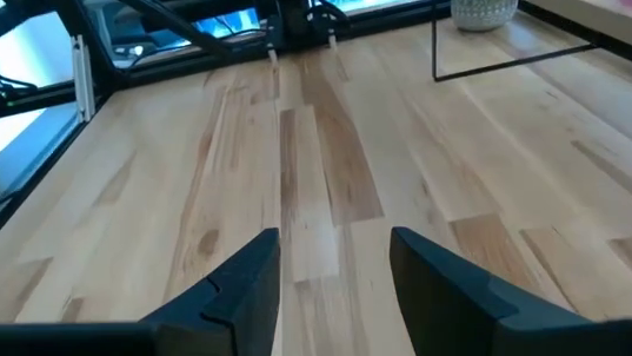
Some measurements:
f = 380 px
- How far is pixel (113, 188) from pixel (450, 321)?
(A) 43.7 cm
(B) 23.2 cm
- A
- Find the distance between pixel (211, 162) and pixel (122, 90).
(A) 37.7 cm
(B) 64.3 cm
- A
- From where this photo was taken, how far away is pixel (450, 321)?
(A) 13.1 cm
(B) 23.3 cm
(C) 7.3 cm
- C
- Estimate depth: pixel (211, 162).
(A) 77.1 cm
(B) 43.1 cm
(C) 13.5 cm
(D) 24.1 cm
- B
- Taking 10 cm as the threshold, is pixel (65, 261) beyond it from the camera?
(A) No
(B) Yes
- B
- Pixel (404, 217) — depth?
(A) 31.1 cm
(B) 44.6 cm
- A
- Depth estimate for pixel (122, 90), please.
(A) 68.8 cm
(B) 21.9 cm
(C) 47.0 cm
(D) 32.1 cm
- A
